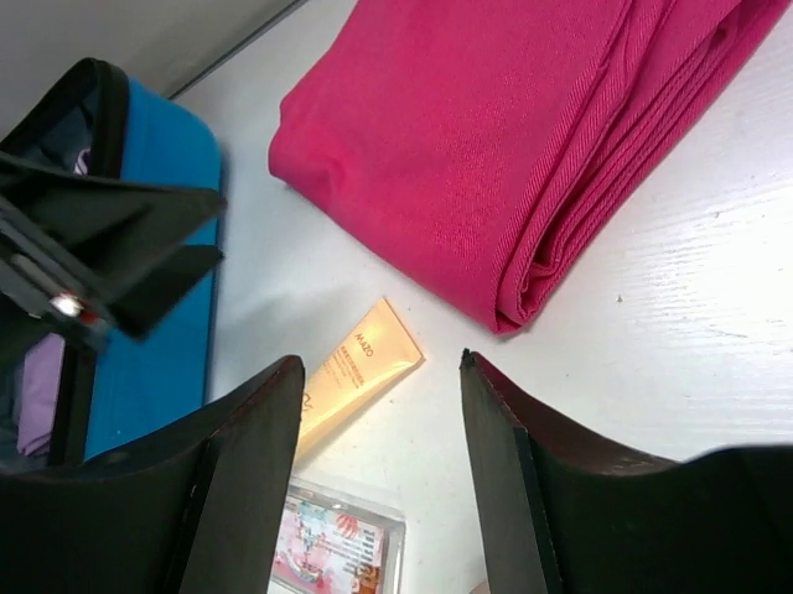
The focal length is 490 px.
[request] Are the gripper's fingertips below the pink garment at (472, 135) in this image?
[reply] Yes
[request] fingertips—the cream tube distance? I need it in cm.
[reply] 15.5 centimeters
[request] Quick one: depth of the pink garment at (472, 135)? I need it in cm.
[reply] 27.0 centimeters
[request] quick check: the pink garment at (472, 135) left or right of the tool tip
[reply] Right
